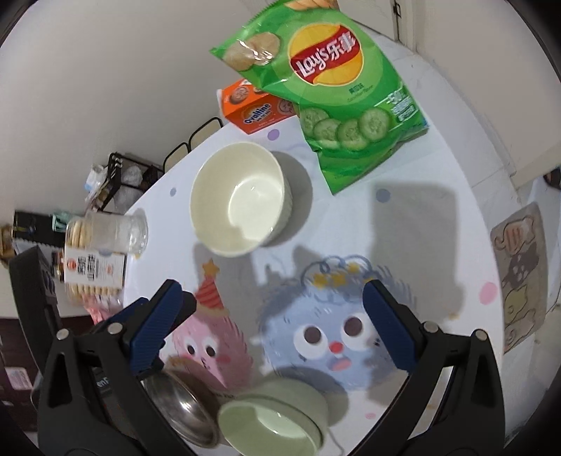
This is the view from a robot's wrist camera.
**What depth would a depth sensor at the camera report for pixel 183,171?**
roughly 32.9 cm

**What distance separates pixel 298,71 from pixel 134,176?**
roughly 101.4 cm

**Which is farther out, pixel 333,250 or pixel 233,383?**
pixel 233,383

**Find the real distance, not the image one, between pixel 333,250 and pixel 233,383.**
roughly 24.1 cm

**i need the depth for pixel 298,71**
roughly 14.2 cm

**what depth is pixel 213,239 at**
roughly 22.7 cm

